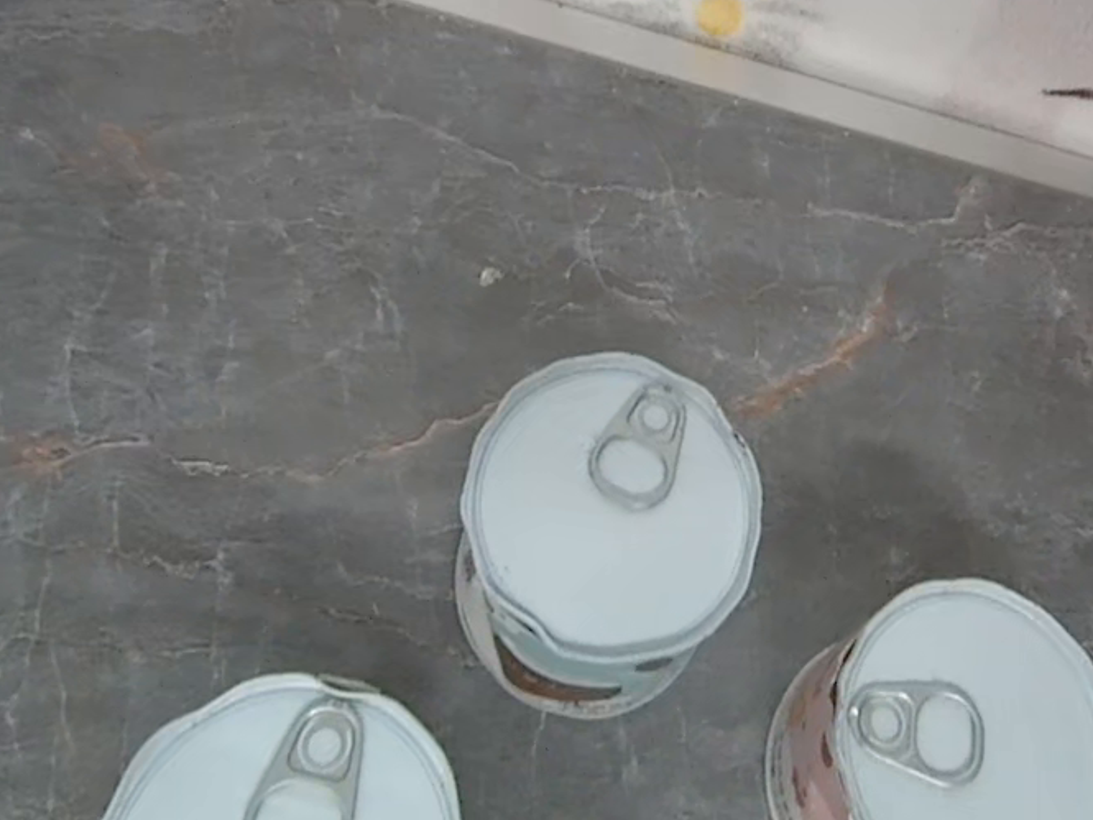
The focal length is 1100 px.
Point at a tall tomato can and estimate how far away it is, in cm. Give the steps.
Position in the image: (607, 497)
Opposite edges: (464, 529), (756, 542)
Apparent size = sqrt((756 - 464)**2 + (542 - 529)**2) = 292 px
True size ~ 7.1 cm
Depth = focal length * true size / apparent size = 1100 * 7.1 / 292 = 26.7 cm
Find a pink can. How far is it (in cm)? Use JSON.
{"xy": [945, 751], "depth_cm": 26.3}
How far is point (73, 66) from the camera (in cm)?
36.1
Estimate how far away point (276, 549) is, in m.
0.31
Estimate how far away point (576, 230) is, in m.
0.38
